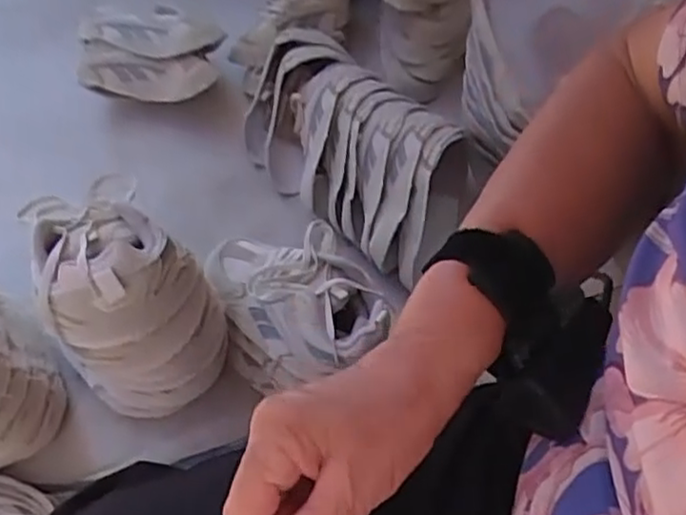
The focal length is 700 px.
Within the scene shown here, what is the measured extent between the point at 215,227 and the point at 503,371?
842mm

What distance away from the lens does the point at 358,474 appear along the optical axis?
275 mm

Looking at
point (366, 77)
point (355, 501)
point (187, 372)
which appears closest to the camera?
point (355, 501)

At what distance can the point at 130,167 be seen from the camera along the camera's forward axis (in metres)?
1.11

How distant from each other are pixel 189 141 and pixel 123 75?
0.17m

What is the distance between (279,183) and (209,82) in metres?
0.19

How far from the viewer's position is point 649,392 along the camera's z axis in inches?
8.96

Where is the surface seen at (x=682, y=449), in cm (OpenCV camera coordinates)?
(10.6, 6.0, 21.5)

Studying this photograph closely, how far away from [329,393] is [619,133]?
187mm

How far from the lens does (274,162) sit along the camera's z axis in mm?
1060

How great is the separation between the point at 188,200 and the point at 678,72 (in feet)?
2.98

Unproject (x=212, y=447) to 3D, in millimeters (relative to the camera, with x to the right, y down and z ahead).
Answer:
(-149, 218, 816)

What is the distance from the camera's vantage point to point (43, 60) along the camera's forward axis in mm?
1132

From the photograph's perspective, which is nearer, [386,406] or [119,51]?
[386,406]

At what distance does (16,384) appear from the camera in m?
0.69

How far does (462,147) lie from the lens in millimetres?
924

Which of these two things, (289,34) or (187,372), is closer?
(187,372)

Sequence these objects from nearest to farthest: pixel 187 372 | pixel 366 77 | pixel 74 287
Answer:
pixel 74 287, pixel 187 372, pixel 366 77

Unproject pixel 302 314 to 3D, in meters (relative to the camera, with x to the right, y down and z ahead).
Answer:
(-0.040, 0.057, 0.710)

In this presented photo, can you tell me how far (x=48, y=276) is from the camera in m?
0.61

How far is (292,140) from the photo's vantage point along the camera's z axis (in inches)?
41.88

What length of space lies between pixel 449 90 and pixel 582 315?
2.848ft

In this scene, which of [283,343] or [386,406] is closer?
[386,406]
